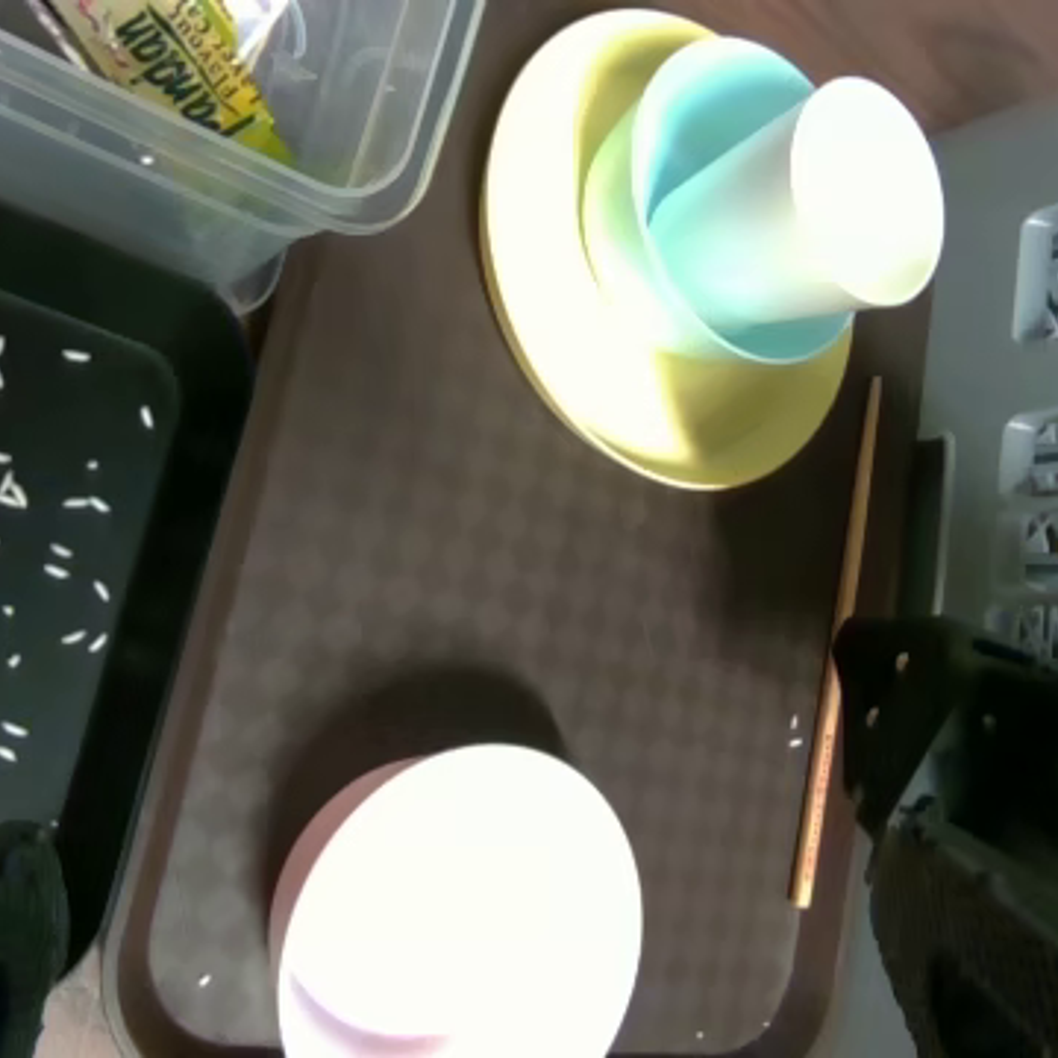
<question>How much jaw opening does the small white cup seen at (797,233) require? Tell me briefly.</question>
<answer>Close to 6.8 centimetres.</answer>
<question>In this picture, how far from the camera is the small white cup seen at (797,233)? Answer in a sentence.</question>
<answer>It's roughly 29.9 centimetres from the lens.</answer>
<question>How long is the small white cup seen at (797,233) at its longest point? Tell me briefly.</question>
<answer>Roughly 9.6 centimetres at its longest.</answer>
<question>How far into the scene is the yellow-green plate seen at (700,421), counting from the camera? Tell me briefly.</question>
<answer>Estimated at 38.4 centimetres.</answer>
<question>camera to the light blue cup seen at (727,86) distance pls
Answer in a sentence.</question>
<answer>That's 35.5 centimetres.</answer>
